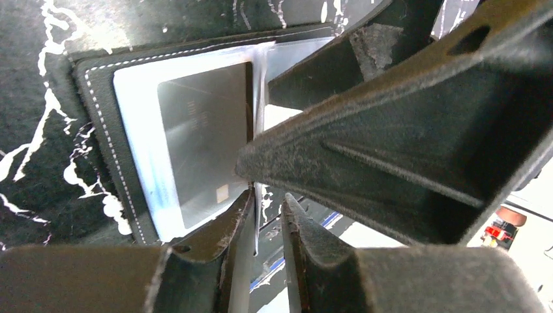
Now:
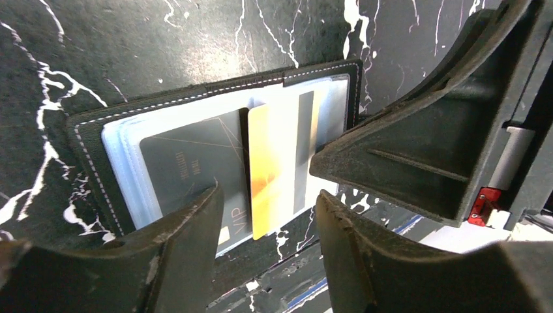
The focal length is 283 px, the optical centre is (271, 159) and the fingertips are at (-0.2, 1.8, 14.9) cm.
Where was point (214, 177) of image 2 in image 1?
[220, 131]
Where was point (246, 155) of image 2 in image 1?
[249, 111]
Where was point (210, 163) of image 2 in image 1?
[218, 116]
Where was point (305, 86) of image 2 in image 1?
[293, 45]
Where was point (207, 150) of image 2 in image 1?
[215, 102]
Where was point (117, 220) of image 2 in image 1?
[124, 183]
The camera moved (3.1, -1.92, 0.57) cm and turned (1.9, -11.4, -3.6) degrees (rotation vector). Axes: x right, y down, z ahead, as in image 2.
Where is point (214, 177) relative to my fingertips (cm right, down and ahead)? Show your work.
Match in image 1: (220, 131)
Lens distortion: small
Without the rotation = (220, 131) rotated by (-1.9, 11.4, 3.6) degrees = (278, 139)
Parallax in x = 278 - 214 = 64 px
Pixels from centre = 278 - 271 = 7 px
Depth = (focal length * move right - pixels from centre * move ahead) / parallax = (283 * 3.1 - 7 * 0.57) / 64 = (877.3 - 3.99) / 64 = 873.31 / 64 = 13.6 cm
Right of the camera = (x - centre x) * depth / focal length = (214 - 271) * 13.6 / 283 = -2.7 cm
Down from the camera = (y - centre y) * depth / focal length = (177 - 159) * 13.6 / 283 = 0.9 cm
From the fingertips = (right, down, depth) - fingertips = (-2.7, 0.9, 13.6) - (-0.2, 1.8, 14.9) = (-2.5, -0.9, -1.3) cm
Between the fingers? maybe
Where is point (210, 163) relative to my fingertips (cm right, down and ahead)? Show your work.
Match in image 1: (218, 116)
Lens distortion: small
Without the rotation = (218, 116) rotated by (-1.9, 11.4, 3.6) degrees = (277, 125)
Parallax in x = 277 - 210 = 67 px
Pixels from centre = 277 - 271 = 6 px
Depth = (focal length * move right - pixels from centre * move ahead) / parallax = (283 * 3.1 - 6 * 0.57) / 67 = (877.3 - 3.42) / 67 = 873.88 / 67 = 13.0 cm
Right of the camera = (x - centre x) * depth / focal length = (210 - 271) * 13.0 / 283 = -2.8 cm
Down from the camera = (y - centre y) * depth / focal length = (163 - 159) * 13.0 / 283 = 0.2 cm
From the fingertips = (right, down, depth) - fingertips = (-2.8, 0.2, 13.0) - (-0.2, 1.8, 14.9) = (-2.6, -1.6, -1.9) cm
Between the fingers? no
